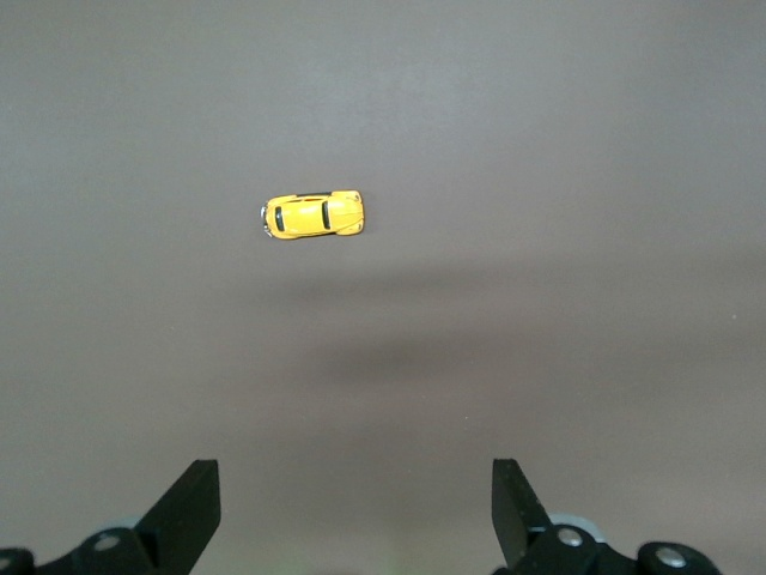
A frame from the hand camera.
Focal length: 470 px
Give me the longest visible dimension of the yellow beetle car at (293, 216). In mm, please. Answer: 110
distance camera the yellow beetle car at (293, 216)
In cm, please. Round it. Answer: 48
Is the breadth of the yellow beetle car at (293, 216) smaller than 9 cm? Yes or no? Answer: yes
